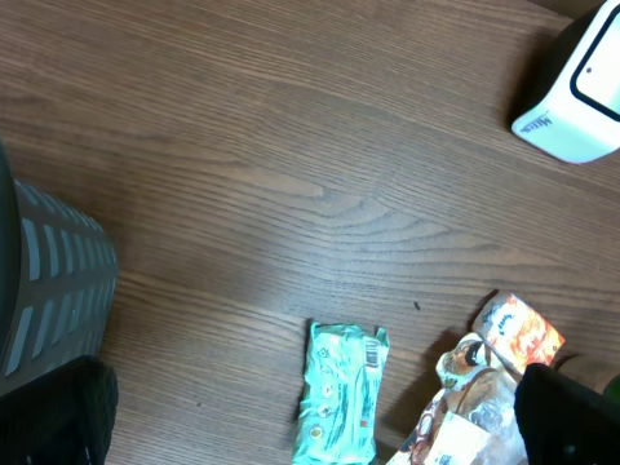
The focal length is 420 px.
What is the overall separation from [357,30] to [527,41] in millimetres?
183

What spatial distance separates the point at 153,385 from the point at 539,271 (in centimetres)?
38.9

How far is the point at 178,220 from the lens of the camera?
1.233 ft

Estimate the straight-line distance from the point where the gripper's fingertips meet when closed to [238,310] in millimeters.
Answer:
295

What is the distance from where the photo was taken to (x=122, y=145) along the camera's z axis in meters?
0.371

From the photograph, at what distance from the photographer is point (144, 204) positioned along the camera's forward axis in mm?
372

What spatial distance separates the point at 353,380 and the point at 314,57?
0.299m

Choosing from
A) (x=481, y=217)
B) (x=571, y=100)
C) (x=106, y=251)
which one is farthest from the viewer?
(x=481, y=217)

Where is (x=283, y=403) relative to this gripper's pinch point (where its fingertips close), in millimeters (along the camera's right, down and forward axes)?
(-24, 123, 288)

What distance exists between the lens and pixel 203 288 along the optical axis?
14.83 inches

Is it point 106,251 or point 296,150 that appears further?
point 296,150

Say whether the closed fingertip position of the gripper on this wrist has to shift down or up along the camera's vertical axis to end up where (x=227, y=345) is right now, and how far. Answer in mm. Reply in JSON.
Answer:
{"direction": "down", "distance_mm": 68}

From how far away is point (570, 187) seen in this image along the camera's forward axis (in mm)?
435

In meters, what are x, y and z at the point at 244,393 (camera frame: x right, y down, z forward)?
(-0.059, 0.146, 0.379)

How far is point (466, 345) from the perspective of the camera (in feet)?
1.266

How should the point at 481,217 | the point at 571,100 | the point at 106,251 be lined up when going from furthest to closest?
the point at 481,217, the point at 571,100, the point at 106,251

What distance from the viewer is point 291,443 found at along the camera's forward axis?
0.384 m

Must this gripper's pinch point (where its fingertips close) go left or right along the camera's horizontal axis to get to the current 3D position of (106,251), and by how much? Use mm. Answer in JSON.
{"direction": "left", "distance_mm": 154}

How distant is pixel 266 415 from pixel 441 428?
0.504 feet

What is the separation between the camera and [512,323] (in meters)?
0.392

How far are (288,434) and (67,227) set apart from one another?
0.903ft

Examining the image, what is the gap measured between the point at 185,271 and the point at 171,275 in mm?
13

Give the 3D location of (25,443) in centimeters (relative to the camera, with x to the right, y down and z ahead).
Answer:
(-4.8, 3.6, 7.0)

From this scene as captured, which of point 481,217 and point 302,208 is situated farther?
point 481,217

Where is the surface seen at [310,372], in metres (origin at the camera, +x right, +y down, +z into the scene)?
(0.000, 0.124, 0.371)

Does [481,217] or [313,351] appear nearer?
[313,351]

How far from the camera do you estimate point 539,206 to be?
1.407ft
